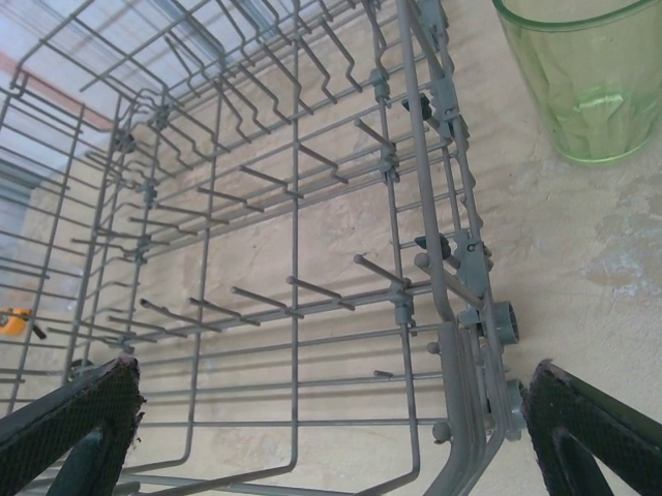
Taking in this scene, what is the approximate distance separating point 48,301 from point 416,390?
1.940 ft

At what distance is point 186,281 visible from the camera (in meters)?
0.45

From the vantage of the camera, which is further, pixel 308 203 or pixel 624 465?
pixel 308 203

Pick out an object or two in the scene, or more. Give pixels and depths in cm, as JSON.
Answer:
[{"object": "corner post", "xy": [465, 341], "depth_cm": 14.1}]

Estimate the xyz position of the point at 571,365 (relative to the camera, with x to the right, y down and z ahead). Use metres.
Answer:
(0.143, 0.070, 0.237)

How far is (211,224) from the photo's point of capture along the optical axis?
0.46 m

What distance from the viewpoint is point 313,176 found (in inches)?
15.69

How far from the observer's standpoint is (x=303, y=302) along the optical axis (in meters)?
0.36

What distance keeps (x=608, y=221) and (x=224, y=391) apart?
1.081 ft

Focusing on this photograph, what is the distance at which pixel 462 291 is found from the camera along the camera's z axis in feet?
0.57

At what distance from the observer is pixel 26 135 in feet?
2.37

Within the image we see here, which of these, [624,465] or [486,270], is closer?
[624,465]

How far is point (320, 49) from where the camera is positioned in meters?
0.46

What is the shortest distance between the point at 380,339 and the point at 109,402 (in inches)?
9.58

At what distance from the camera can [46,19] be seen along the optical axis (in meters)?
0.52

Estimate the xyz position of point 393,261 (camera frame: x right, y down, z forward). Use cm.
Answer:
(5.1, 1.3, 32.2)

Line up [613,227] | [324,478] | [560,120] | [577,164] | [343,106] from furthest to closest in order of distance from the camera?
[343,106] > [324,478] > [577,164] > [613,227] > [560,120]

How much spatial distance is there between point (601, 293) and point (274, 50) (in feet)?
1.42
